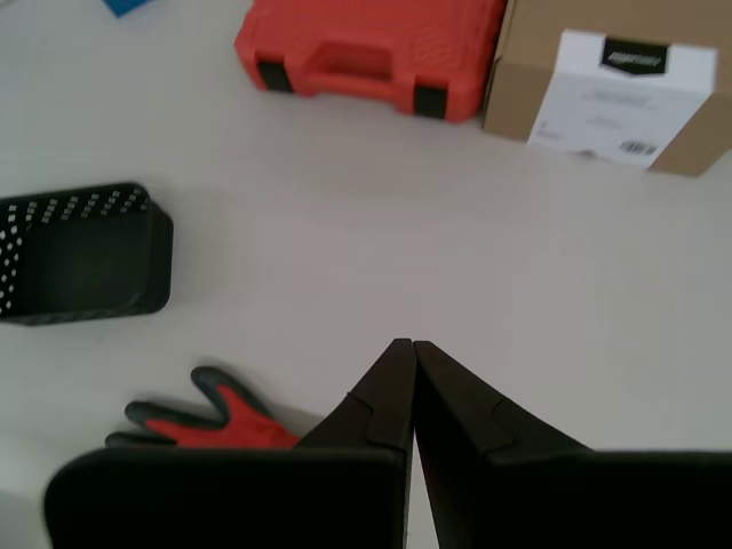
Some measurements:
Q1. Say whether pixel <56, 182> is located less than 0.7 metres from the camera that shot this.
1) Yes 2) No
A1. 1) Yes

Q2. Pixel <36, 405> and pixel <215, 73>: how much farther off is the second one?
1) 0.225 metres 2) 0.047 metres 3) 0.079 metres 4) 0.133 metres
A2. 3) 0.079 metres

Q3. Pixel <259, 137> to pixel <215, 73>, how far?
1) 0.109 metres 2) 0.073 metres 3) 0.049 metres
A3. 1) 0.109 metres

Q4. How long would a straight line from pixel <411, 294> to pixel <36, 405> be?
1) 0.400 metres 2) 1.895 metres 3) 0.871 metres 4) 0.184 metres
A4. 1) 0.400 metres

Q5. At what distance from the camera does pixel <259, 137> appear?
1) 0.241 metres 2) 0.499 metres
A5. 2) 0.499 metres

